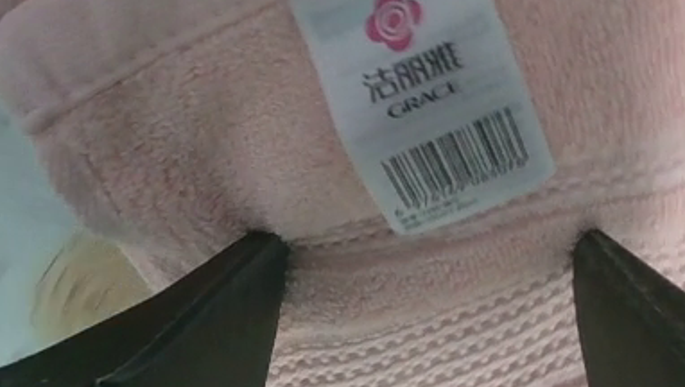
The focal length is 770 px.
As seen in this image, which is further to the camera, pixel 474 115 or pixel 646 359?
pixel 474 115

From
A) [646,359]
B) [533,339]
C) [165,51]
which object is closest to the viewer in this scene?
[646,359]

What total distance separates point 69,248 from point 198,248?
2.9 centimetres

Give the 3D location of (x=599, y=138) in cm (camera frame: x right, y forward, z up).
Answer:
(4.7, 13.6, 1.0)

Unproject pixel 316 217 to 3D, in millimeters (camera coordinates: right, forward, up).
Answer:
(-4, 144, -4)

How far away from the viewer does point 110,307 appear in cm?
16.4

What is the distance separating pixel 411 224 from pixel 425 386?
37 millimetres

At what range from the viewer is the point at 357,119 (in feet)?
0.443

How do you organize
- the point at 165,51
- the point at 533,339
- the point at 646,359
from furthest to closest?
the point at 533,339, the point at 165,51, the point at 646,359

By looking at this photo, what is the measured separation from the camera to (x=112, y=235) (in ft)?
0.479

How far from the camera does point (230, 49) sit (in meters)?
0.131

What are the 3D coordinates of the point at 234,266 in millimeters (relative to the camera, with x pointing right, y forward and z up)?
(-17, 125, -11)

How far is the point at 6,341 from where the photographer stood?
0.550ft

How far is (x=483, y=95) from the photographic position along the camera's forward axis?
133 millimetres

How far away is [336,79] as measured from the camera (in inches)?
5.20

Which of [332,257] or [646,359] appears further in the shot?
[332,257]

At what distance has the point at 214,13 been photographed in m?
0.128

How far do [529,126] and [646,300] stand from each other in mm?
44

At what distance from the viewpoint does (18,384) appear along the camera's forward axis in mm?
82

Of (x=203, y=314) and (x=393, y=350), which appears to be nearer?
(x=203, y=314)

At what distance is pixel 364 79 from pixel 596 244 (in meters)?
0.049

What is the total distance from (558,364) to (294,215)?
0.063 meters
